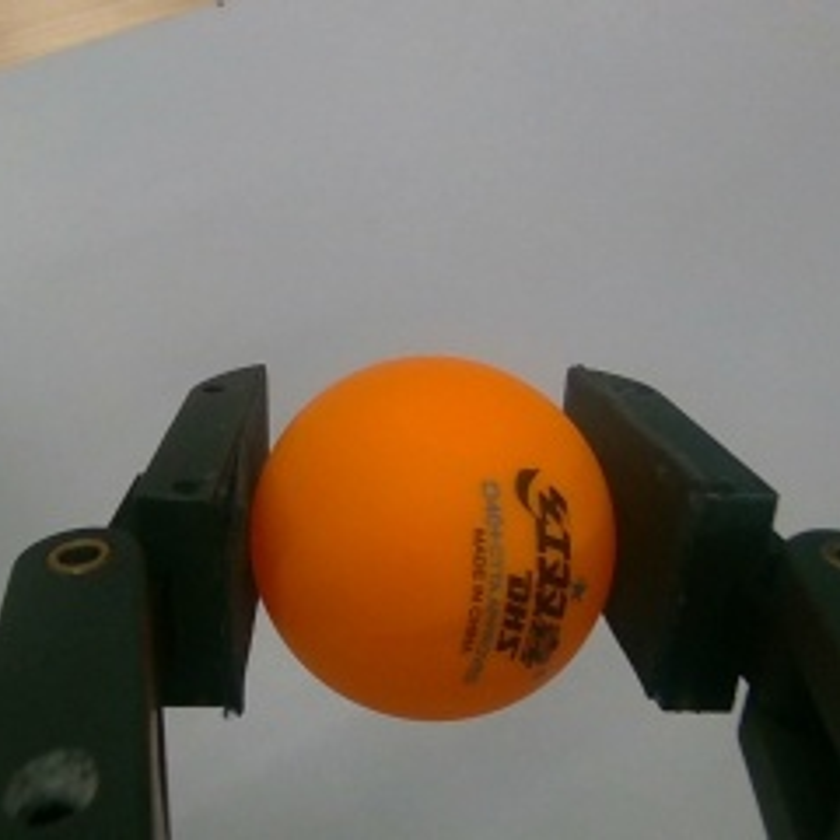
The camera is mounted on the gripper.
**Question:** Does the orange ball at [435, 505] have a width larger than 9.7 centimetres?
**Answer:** Nope.

